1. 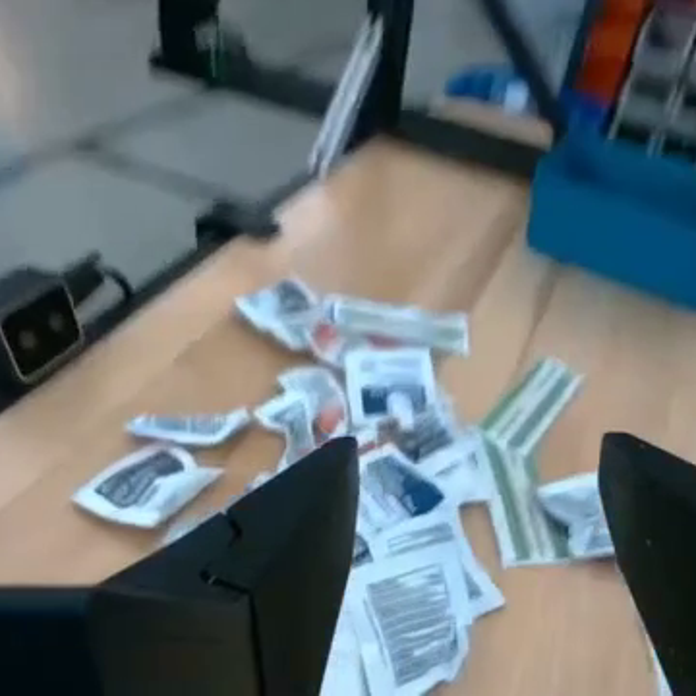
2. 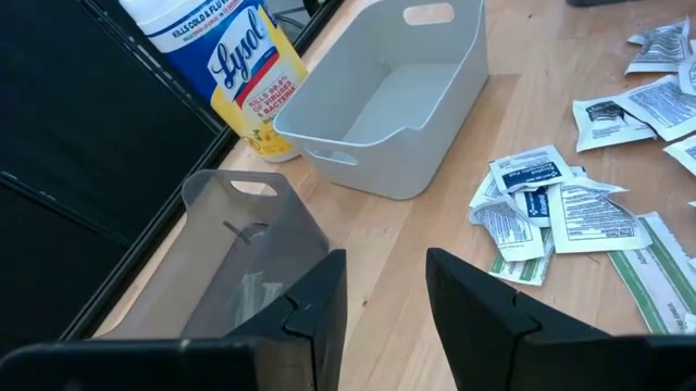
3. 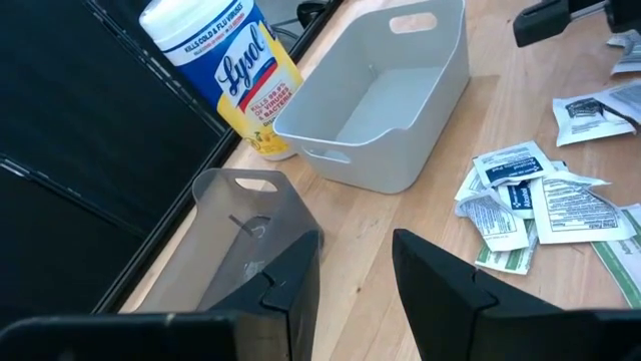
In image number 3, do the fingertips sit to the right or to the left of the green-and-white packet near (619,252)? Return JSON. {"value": "left"}
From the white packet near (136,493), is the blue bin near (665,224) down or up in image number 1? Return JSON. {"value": "up"}
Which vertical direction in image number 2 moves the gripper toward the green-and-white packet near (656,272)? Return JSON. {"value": "down"}
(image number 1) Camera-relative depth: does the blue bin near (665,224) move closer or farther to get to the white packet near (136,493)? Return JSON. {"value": "closer"}
